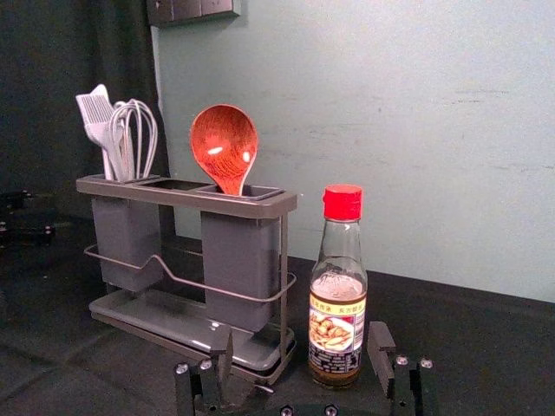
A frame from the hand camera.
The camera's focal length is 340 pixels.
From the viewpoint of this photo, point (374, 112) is 0.753m away.
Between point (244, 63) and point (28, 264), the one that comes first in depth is point (28, 264).
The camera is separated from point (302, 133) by 0.832m.
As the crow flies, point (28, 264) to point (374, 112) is 0.712m.
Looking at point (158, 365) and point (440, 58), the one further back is point (440, 58).
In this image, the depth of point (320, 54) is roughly 0.772m.
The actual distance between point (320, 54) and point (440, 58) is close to 0.252m.
